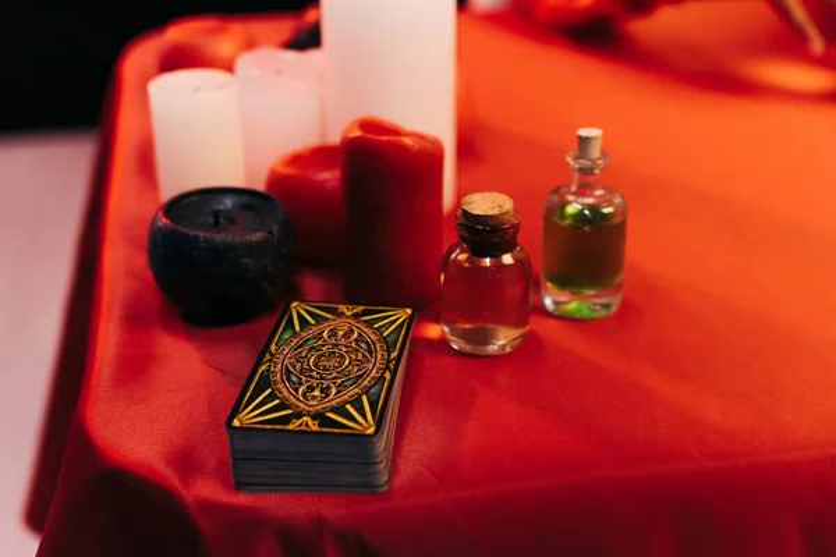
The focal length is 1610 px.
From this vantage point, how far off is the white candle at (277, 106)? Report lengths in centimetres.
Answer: 98.7 centimetres from the camera.
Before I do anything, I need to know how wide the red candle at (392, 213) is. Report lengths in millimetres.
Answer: Approximately 52 millimetres.
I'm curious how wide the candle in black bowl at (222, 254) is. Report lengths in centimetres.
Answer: About 7.8 centimetres, judging by the image.
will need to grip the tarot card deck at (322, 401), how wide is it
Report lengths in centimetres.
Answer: 7.5 centimetres wide.
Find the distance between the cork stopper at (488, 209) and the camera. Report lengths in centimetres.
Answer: About 80.5 centimetres.
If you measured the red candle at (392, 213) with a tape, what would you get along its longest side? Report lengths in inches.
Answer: Roughly 3.9 inches at its longest.
